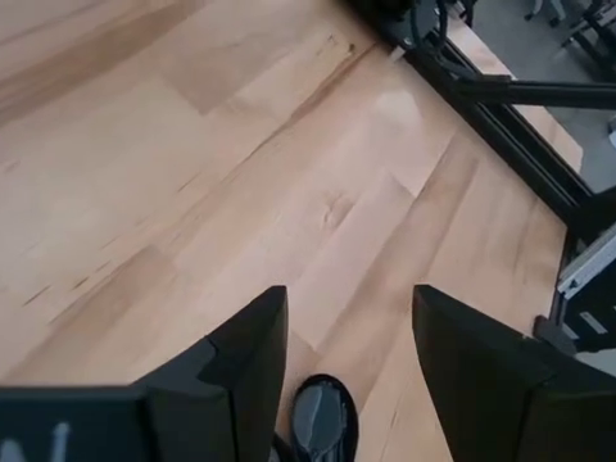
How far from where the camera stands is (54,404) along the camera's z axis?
0.116 feet

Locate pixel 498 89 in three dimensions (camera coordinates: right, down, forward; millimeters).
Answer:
(214, -159, 462)

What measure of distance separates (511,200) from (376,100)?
0.662ft

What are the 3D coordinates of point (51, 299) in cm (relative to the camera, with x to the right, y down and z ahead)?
(-14.2, 3.8, 23.2)

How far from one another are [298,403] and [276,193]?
15.6cm

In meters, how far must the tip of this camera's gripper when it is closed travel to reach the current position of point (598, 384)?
0.06

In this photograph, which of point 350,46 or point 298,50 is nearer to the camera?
point 298,50

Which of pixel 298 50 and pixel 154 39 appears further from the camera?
pixel 298 50

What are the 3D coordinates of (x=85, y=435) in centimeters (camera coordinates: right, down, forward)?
(-1.9, 1.7, 3.5)

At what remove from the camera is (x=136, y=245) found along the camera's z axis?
0.867 ft

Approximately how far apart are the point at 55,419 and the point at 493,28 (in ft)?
10.54

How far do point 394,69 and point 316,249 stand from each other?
0.26 meters

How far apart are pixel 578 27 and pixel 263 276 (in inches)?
160.33

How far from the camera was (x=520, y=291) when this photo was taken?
16.77 inches

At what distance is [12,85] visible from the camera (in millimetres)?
267

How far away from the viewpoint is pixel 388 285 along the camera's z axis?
34.7 centimetres

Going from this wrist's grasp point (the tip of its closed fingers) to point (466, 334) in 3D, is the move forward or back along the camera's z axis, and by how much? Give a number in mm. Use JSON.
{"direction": "back", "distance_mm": 35}

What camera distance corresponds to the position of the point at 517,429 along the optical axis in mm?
59

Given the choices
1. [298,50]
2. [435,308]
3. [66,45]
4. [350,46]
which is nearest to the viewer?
[435,308]

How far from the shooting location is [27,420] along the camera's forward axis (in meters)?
0.04

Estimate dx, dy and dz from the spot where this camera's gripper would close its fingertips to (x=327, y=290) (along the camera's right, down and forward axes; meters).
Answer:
(0.003, 0.025, 0.208)

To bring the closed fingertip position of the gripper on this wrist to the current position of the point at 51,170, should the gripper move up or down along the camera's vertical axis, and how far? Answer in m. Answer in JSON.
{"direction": "up", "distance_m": 0.058}

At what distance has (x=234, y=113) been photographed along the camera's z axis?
34.1cm

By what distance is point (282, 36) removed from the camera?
405 millimetres

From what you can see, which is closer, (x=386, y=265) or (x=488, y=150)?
(x=386, y=265)

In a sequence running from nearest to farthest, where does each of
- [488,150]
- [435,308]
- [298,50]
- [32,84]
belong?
1. [435,308]
2. [32,84]
3. [298,50]
4. [488,150]

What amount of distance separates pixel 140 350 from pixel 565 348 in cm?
39.9
